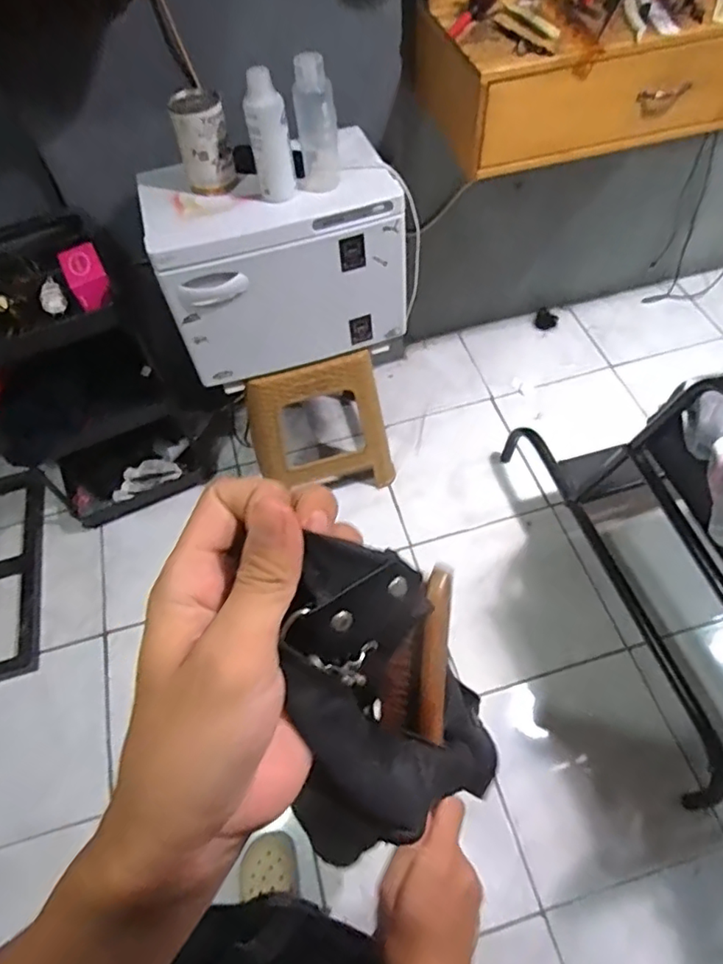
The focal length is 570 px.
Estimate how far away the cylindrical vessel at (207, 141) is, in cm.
101.4
